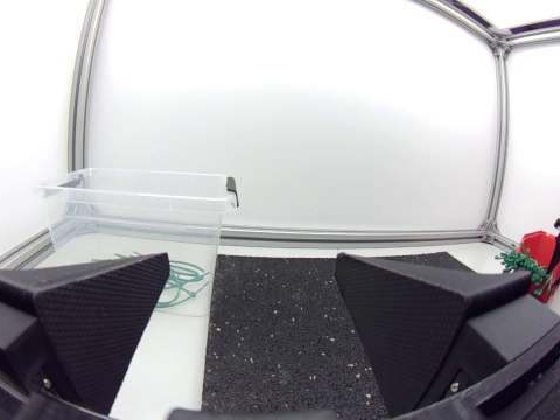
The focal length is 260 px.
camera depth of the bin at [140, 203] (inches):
10.2
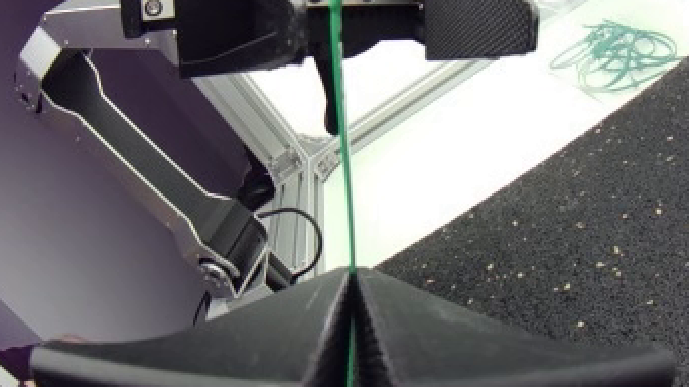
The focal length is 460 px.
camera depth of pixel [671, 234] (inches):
11.4
